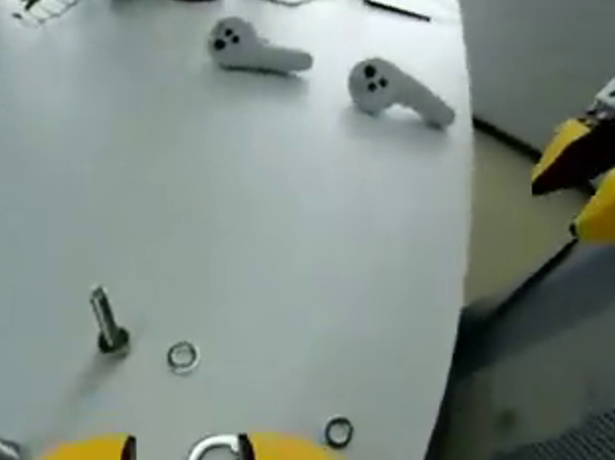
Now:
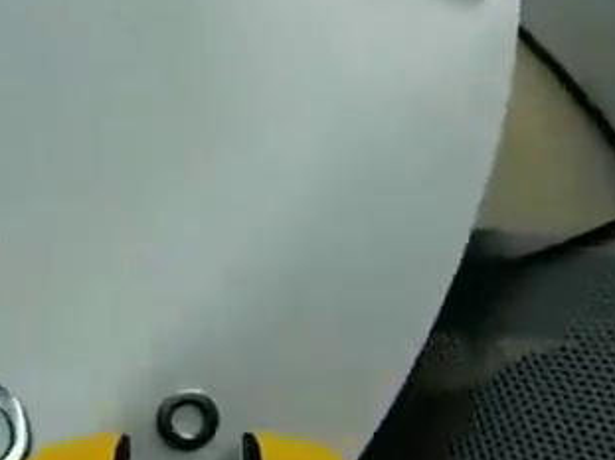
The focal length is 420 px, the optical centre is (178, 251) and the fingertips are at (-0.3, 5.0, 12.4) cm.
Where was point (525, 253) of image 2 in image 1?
[501, 303]
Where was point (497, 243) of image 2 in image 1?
[480, 307]
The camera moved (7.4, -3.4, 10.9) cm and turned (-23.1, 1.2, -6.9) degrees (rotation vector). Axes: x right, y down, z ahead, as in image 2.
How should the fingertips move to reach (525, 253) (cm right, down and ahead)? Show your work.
Match in image 1: (501, 303)
Lens distortion: too large to triangulate
Depth ~ 13.4 cm
Right of the camera ~ 14.8 cm
Down from the camera ~ 0.1 cm
From the fingertips = (right, down, depth) - fingertips = (14.8, 0.1, 13.4) - (-0.3, 5.0, 12.4) = (15.1, -4.9, 1.0) cm
Between the fingers? no
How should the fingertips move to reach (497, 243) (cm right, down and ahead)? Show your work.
Match in image 1: (480, 307)
Lens distortion: too large to triangulate
Depth ~ 15.2 cm
Right of the camera ~ 14.6 cm
Down from the camera ~ -0.3 cm
From the fingertips = (right, down, depth) - fingertips = (14.6, -0.3, 15.2) - (-0.3, 5.0, 12.4) = (14.9, -5.3, 2.8) cm
Between the fingers? no
